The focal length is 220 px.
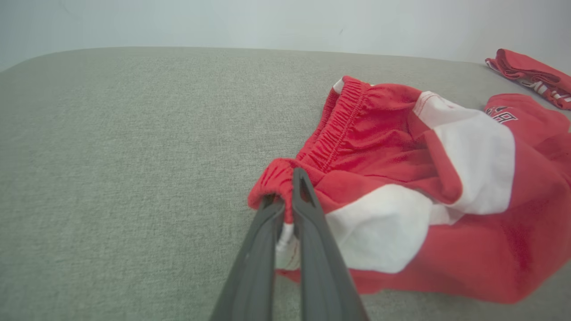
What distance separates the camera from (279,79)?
259 millimetres

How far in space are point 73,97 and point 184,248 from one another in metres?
0.213

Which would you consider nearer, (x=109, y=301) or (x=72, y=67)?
(x=109, y=301)

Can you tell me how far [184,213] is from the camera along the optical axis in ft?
0.452

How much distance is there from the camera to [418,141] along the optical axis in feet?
0.545

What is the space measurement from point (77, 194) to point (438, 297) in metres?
0.239

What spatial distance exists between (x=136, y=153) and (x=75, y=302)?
101mm

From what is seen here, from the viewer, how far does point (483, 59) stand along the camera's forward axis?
0.645 metres

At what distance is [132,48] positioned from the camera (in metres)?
0.313

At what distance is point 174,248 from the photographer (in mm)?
125

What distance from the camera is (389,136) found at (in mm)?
176

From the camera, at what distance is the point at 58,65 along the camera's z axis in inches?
10.40

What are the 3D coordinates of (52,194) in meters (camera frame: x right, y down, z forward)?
(-0.157, 0.017, 0.136)

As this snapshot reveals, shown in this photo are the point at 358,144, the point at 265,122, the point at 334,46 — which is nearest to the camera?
the point at 358,144

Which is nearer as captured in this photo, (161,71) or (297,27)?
(161,71)

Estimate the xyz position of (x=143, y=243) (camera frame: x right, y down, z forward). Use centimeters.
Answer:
(-8.4, 4.3, 12.4)

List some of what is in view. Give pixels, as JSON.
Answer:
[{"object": "garment", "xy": [424, 191]}]

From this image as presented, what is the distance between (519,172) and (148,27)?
616 millimetres
